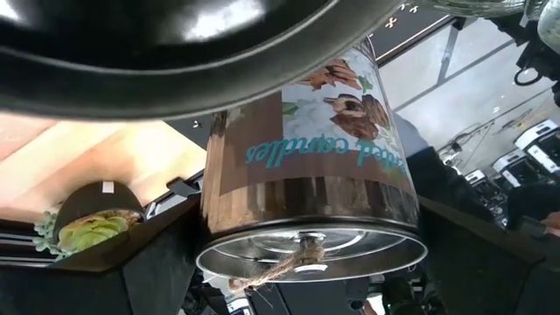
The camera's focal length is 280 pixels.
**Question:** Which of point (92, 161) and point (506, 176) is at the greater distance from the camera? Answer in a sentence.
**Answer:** It would be point (506, 176).

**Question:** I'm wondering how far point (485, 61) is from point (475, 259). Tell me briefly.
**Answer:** About 2907 mm apart.

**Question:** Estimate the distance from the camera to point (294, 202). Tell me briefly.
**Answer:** About 72 mm from the camera.

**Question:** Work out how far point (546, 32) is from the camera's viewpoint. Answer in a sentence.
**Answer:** I'd say 104 mm.

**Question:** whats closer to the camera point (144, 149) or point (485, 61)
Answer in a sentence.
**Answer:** Pretty sure it's point (144, 149).

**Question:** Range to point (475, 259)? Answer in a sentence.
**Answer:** It's 72 mm away.

